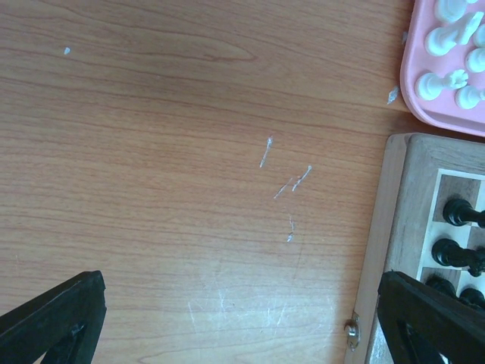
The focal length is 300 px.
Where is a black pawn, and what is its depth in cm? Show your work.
Position in the image: (458, 212)
Endpoints: (463, 224), (464, 200)
Size in pixels = √((464 − 463)² + (224 − 200)²) = 24 px
Physical size ≈ 1.5 cm
Distance = focal length × physical size ÷ size in pixels = 300 × 1.5 ÷ 24 = 18.8 cm
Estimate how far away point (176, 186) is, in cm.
18.4
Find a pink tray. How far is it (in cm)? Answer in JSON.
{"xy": [442, 113], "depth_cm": 20.5}
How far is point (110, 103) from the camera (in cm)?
17.3
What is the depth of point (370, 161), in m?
0.204
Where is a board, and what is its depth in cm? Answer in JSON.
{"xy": [428, 170], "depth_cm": 18.4}
